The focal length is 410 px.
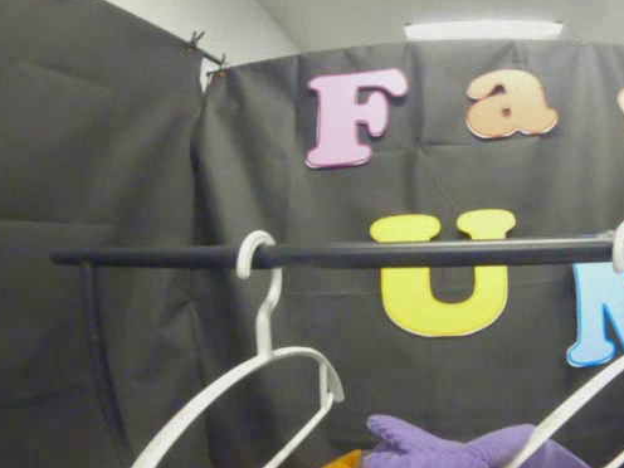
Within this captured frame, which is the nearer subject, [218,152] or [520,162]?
[520,162]

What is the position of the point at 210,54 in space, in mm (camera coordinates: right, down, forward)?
(-410, -769, 1367)

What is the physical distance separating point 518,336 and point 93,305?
0.763 meters

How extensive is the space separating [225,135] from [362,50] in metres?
0.519

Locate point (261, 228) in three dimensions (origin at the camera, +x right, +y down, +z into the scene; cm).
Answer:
(-13.7, -1.7, 106.5)

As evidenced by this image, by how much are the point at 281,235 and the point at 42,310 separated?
635 mm

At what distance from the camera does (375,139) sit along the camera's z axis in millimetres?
1029

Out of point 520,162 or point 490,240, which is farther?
point 520,162

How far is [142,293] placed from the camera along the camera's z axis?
98.6 cm

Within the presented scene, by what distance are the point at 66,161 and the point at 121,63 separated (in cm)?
39.8

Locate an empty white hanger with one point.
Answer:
(220, 439)

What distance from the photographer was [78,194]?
85.3cm

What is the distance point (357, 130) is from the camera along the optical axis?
1.051 meters

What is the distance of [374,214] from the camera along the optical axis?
959 mm

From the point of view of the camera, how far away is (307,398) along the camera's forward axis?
0.865 m

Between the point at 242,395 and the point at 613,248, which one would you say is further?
the point at 242,395

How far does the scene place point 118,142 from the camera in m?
0.980

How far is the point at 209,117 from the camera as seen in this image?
1.226 meters

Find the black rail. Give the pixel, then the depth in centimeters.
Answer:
(447,253), 23.7 centimeters
